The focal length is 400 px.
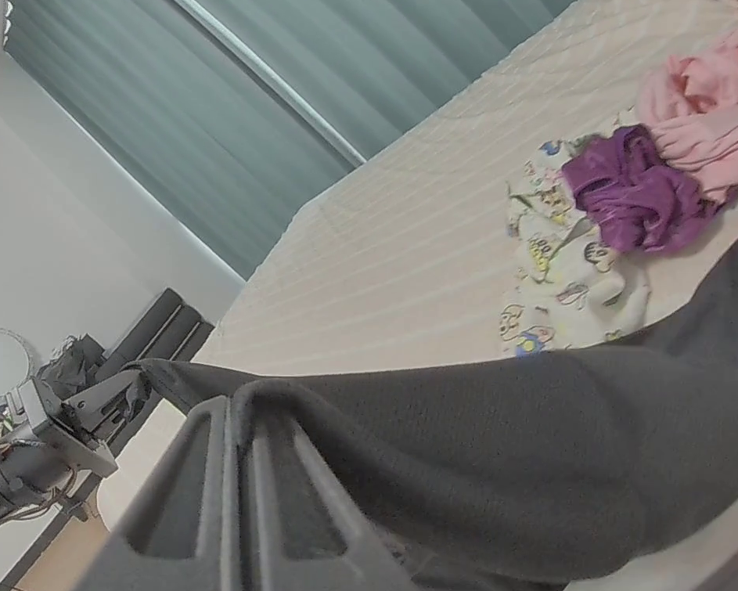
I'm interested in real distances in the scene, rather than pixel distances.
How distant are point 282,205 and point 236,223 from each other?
0.469m

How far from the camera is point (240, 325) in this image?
4.221ft

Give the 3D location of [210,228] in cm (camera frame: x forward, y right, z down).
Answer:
(276.5, -113.6, -46.0)

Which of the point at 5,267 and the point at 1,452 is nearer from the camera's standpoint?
the point at 1,452

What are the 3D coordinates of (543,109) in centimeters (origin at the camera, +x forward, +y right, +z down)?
(76.5, 36.7, -34.0)

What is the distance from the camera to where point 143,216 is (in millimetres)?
2589

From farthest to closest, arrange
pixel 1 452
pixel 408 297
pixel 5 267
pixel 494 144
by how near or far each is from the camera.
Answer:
pixel 5 267
pixel 494 144
pixel 408 297
pixel 1 452

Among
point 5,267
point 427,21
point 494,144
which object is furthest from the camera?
point 5,267

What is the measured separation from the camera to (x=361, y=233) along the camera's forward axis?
3.580 ft

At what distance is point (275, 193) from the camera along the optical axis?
2.309 meters

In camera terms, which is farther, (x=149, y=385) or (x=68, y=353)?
(x=68, y=353)

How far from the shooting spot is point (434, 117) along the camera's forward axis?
1.285 meters

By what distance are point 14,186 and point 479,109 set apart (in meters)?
3.089

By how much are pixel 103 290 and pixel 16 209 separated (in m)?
0.917

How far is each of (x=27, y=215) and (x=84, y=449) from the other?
300.5 centimetres

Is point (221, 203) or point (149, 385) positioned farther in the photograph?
point (221, 203)

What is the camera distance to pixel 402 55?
1493mm

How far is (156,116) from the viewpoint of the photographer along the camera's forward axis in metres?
2.070

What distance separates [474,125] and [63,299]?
2.769 meters

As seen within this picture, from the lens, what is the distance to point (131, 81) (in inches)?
74.95

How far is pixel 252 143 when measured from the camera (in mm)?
2060

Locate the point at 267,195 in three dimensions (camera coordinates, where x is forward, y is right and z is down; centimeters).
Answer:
(234.1, -59.5, -59.2)

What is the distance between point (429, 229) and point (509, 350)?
1.300ft
